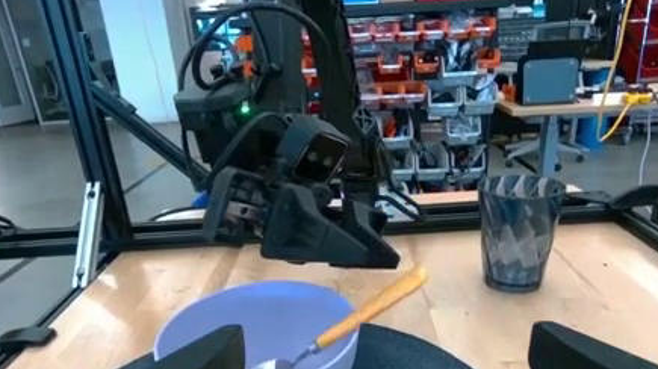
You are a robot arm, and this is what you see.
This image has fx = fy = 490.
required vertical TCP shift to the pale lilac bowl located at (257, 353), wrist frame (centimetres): down by 16.8
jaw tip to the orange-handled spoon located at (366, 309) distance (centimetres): 24.3
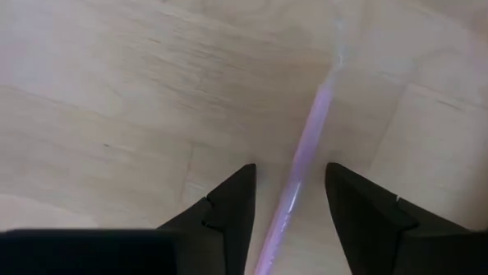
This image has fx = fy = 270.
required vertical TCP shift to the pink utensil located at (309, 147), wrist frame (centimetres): up by 1.0
